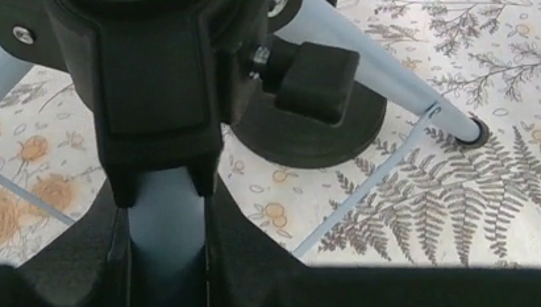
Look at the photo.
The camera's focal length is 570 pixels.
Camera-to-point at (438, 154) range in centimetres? 38.4 cm from the camera.
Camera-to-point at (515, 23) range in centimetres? 44.8 cm from the camera.
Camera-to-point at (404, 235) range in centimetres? 35.5 cm from the camera.
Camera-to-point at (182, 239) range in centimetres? 9.0 cm from the camera.
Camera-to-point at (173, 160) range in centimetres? 7.6 cm from the camera.
